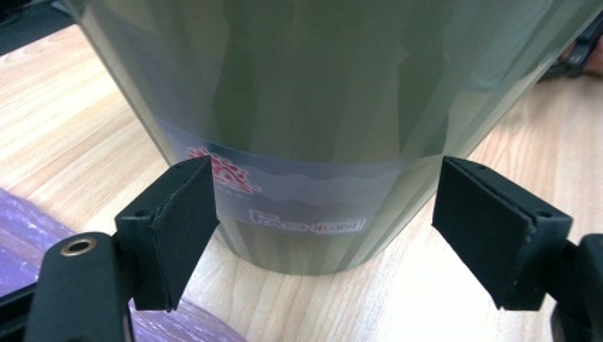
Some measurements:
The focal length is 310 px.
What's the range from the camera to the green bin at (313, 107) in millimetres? approximately 70 millimetres
